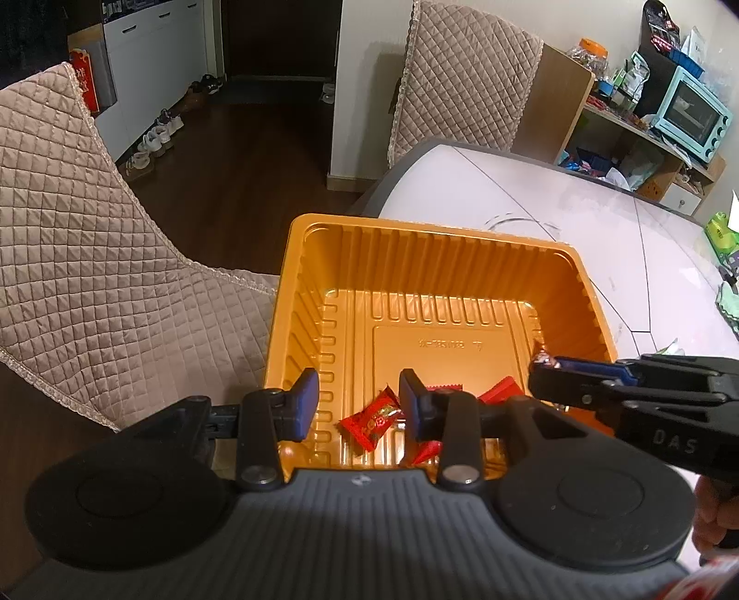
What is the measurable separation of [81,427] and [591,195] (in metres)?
1.487

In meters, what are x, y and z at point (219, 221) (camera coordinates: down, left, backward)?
(-0.307, 0.624, -1.412)

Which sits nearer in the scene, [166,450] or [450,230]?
[166,450]

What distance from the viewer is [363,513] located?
5.1 cm

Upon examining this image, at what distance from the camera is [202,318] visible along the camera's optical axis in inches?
25.52

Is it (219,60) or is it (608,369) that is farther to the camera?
(219,60)

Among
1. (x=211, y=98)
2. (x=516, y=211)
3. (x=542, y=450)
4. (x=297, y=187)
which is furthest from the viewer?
(x=211, y=98)

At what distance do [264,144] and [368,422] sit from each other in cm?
192.9

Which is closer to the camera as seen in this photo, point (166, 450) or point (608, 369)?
point (166, 450)

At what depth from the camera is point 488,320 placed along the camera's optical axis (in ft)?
1.033

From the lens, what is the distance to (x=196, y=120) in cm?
198.2

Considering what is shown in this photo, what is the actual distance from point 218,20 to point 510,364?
307.1 centimetres

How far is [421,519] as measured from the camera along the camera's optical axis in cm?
4.9

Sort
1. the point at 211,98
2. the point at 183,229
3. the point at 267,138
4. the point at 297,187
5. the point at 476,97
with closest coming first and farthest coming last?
the point at 476,97
the point at 183,229
the point at 297,187
the point at 267,138
the point at 211,98

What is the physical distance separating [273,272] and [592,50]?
1488 mm

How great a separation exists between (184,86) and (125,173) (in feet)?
3.223

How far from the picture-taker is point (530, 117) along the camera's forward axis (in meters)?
1.075

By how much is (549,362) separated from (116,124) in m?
2.145

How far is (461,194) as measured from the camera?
0.437 m

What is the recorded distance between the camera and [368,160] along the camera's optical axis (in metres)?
1.473

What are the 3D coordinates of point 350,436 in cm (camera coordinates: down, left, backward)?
(10.7, 0.7, -23.8)

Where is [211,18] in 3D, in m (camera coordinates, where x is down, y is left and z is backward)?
(-2.173, 1.185, -1.891)

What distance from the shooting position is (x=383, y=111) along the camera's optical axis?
4.176 feet
